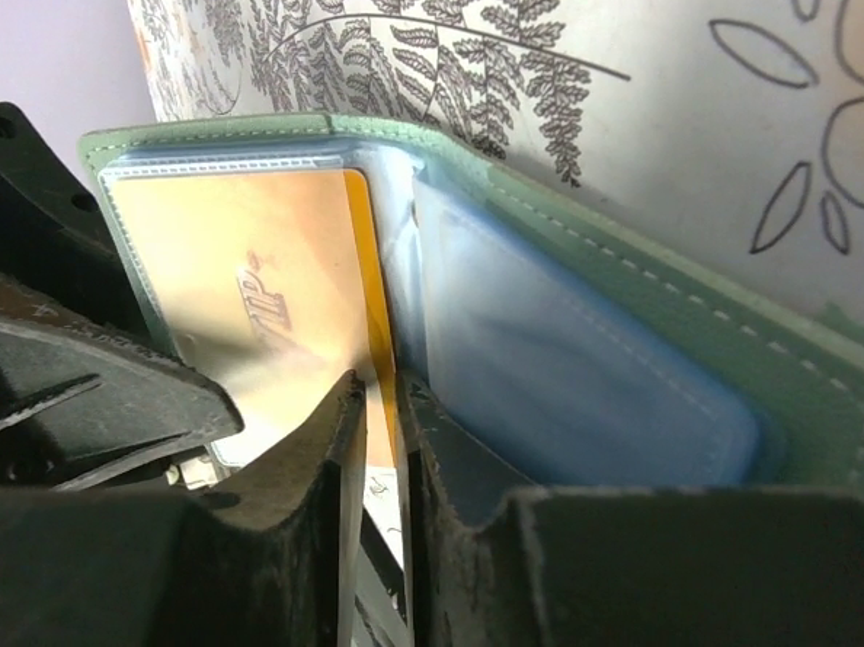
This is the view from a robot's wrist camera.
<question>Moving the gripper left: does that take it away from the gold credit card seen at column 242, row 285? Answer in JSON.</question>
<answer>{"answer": false}</answer>
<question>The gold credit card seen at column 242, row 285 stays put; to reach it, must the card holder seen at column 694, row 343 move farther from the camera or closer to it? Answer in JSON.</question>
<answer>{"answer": "farther"}</answer>
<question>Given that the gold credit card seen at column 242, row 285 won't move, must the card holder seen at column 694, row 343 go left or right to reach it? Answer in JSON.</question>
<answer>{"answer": "left"}</answer>
